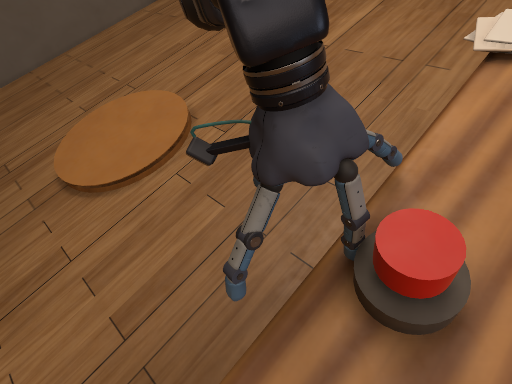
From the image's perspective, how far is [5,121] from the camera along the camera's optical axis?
2.484 meters

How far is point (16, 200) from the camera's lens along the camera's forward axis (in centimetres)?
179.5

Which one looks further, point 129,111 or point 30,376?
point 129,111

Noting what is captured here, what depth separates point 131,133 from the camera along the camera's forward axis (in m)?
1.863

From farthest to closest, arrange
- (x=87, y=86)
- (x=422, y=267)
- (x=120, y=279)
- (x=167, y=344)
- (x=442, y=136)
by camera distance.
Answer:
(x=87, y=86) > (x=120, y=279) > (x=167, y=344) > (x=442, y=136) > (x=422, y=267)

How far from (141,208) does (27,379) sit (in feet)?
2.515

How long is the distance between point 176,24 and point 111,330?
9.287 feet

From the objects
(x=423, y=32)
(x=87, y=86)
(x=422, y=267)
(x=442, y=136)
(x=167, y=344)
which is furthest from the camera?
(x=87, y=86)

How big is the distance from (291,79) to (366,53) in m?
2.046

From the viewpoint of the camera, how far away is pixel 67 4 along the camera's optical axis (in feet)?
10.011

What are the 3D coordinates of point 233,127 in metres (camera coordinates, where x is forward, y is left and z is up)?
(1.780, 0.129, 0.369)

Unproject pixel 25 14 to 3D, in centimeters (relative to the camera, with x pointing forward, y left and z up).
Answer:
(286.2, 212.2, 163.4)

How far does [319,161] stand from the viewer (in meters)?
0.219

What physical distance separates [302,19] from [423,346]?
0.856 feet

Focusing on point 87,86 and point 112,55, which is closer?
point 87,86

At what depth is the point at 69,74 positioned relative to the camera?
2805 millimetres

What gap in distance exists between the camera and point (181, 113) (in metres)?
1.881

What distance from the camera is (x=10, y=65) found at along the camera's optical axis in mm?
2941

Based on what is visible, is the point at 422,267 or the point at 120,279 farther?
the point at 120,279

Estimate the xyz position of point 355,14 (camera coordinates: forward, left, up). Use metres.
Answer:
(2.323, -0.743, 1.326)

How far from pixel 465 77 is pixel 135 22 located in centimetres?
315.2

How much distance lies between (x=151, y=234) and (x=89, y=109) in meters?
1.417

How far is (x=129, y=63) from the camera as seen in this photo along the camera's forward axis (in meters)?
2.666
